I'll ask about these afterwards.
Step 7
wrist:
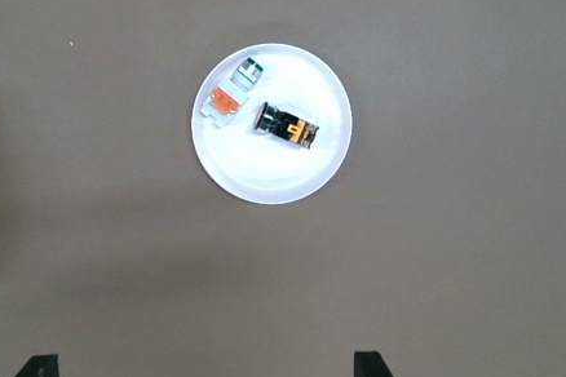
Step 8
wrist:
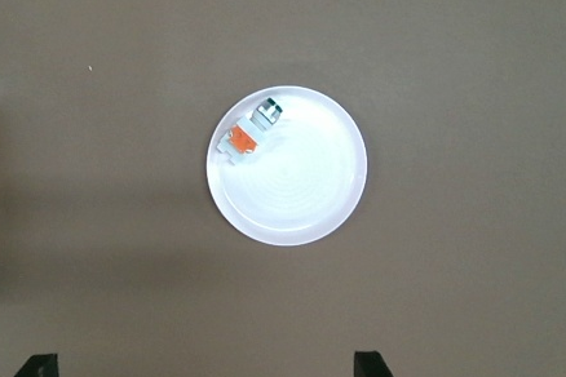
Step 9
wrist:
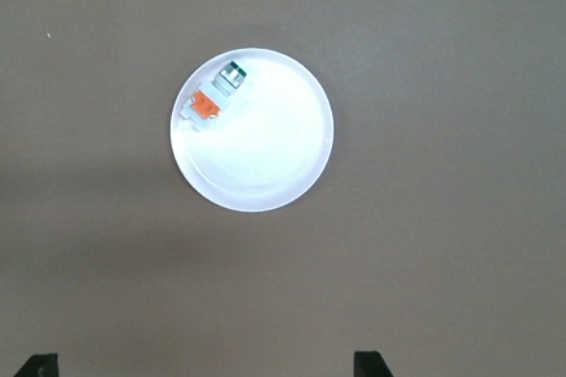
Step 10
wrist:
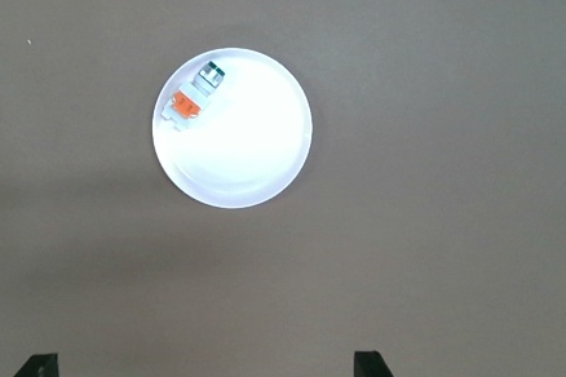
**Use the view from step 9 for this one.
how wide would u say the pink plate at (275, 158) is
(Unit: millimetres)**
187 millimeters

